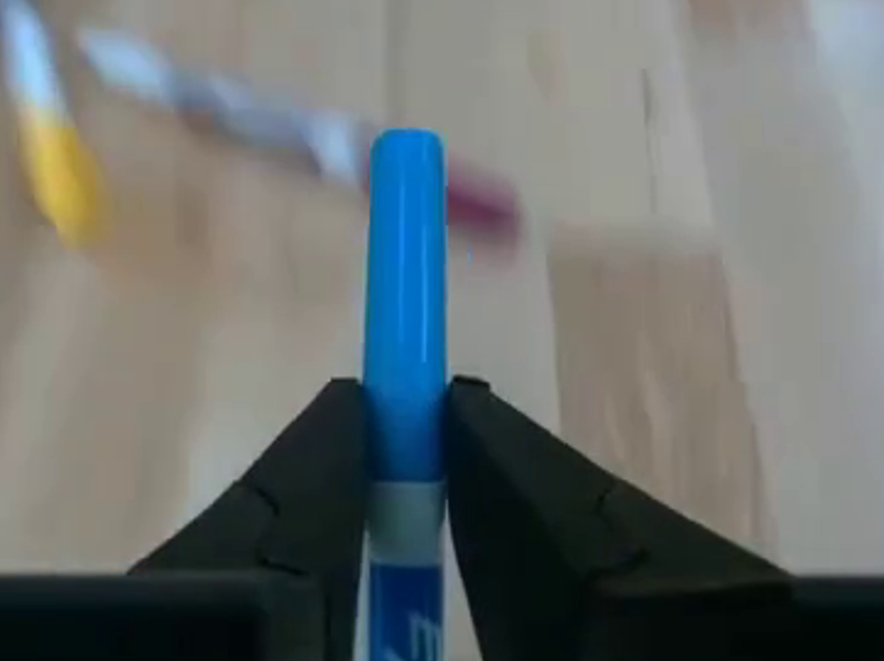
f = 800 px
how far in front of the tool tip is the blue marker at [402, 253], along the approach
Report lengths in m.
0.005
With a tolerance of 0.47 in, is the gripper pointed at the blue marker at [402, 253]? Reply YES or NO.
NO
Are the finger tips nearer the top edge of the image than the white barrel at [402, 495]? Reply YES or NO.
YES
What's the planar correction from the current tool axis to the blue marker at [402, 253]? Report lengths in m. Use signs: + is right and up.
[-0.001, 0.022]
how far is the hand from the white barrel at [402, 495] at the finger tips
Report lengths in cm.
1.3
